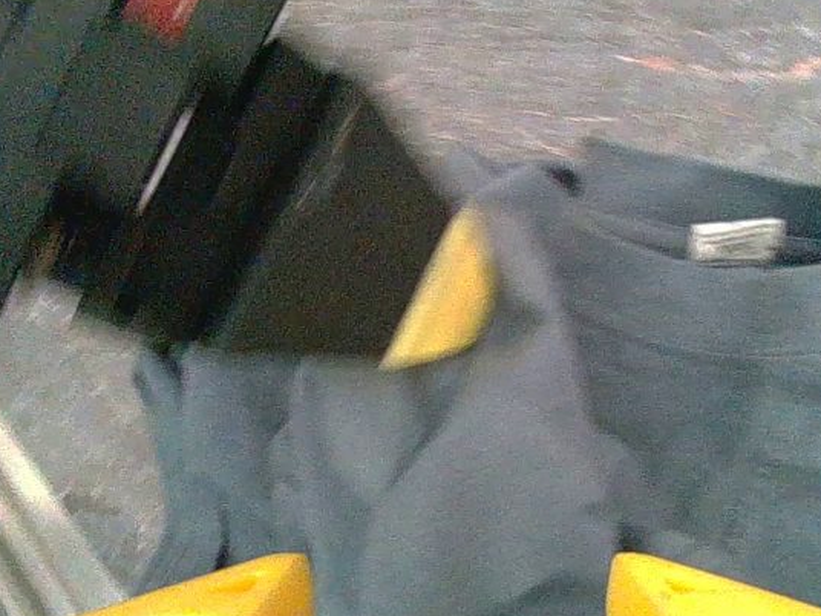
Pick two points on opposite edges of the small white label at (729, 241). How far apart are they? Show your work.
Real size ≈ 3.0 cm
Opposite edges: (688, 241), (785, 241)
Size in the image = 785 - 688 = 97 px
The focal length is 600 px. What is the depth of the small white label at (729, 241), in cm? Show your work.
Distance = focal length · real size / size in the image = 600 · 3.0 / 97 = 18.6 cm
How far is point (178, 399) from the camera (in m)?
0.256
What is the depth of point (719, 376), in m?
0.185
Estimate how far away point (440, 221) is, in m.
0.123
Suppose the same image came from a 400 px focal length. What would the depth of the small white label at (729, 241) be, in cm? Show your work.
Distance = focal length · real size / size in the image = 400 · 3.0 / 97 = 12.4 cm
